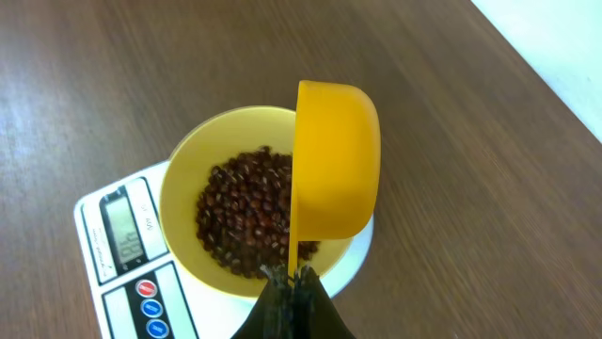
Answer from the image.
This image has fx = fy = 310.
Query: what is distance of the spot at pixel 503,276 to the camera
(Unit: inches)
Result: ~10.1 in.
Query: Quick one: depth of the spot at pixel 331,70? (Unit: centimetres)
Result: ~33.0 cm.
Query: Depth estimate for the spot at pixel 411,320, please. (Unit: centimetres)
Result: ~23.9 cm.
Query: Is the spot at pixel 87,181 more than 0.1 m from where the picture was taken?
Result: Yes.
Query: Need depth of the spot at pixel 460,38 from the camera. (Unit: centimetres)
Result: ~36.2 cm.
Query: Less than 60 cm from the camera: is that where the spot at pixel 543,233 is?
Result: Yes.
